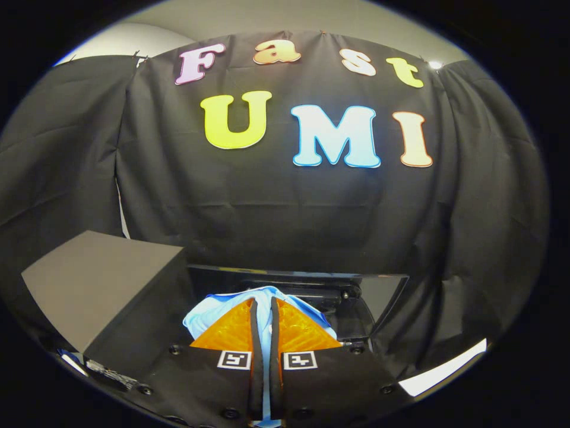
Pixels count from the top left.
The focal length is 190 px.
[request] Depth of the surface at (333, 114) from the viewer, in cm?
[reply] 66.7 cm.
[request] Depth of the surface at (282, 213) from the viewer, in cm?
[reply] 79.6 cm.
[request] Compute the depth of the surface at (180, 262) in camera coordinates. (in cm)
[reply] 29.9 cm.
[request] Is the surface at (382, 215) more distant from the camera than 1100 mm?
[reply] Nope.
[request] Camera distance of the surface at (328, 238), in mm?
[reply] 798 mm.
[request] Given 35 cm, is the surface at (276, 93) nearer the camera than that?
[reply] Nope.
